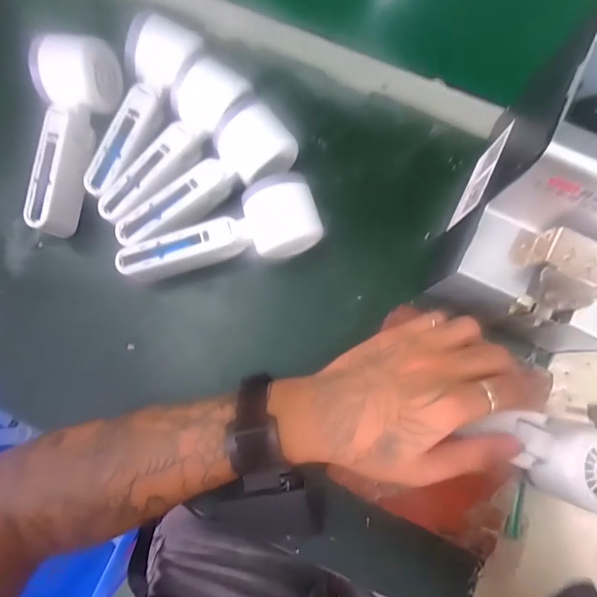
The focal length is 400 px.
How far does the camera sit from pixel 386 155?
1.239ft

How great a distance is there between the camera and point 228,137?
32.9 cm

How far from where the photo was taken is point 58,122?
1.050ft

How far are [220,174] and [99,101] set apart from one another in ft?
0.397

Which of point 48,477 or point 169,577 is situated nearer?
point 48,477

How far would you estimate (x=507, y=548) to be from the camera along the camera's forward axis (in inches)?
12.24

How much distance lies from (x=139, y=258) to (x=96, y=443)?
5.55 inches

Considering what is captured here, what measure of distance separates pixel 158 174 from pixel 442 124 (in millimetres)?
264

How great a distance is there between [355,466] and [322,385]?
56mm

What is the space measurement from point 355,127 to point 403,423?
0.896 feet

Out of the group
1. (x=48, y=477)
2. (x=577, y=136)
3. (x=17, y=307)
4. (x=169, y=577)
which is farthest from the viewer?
(x=169, y=577)

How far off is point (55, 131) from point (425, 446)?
0.363 m

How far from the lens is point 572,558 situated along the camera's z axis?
309 millimetres

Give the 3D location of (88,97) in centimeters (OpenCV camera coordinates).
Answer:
(-17.4, -16.6, 32.7)

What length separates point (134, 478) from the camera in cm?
25.3

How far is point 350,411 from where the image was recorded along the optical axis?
0.824ft

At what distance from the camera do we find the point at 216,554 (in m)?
0.422

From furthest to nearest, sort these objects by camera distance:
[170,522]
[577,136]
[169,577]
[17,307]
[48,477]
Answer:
[170,522], [169,577], [17,307], [48,477], [577,136]

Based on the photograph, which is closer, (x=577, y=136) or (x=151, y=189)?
(x=577, y=136)

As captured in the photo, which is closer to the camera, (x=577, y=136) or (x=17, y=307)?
(x=577, y=136)

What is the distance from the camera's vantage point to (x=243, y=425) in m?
0.257

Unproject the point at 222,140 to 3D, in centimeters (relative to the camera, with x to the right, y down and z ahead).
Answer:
(-6.4, -13.1, 33.0)

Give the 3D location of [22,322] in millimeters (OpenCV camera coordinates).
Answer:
(-254, 22, 358)
